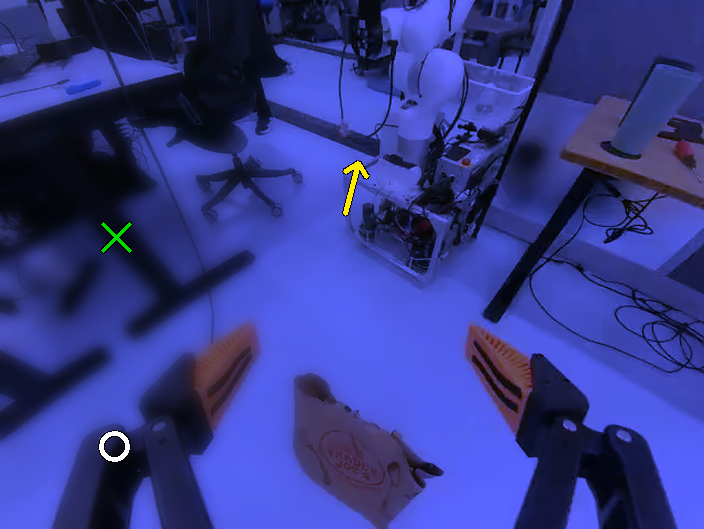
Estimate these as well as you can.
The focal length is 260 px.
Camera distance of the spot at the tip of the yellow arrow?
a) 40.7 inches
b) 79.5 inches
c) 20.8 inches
b
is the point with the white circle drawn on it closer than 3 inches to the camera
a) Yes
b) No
b
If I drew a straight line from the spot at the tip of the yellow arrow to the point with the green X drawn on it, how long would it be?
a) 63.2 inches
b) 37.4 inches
a
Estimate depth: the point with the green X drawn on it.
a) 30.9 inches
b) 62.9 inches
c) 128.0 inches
a
